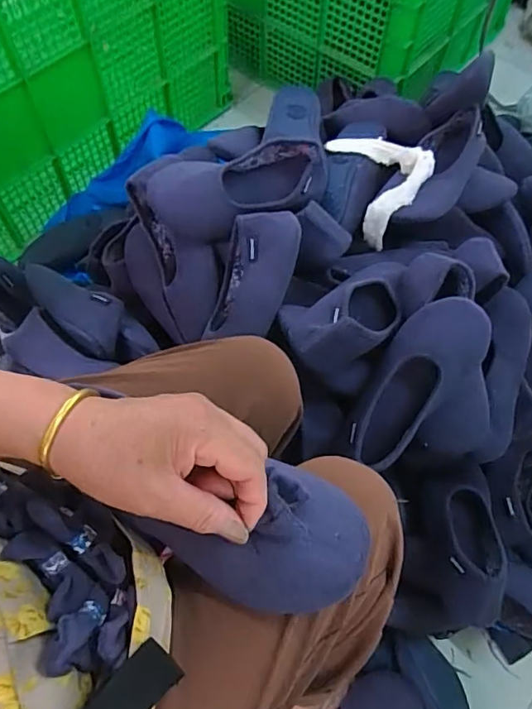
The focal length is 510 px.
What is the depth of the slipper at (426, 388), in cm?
60.4
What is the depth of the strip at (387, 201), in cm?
74.6
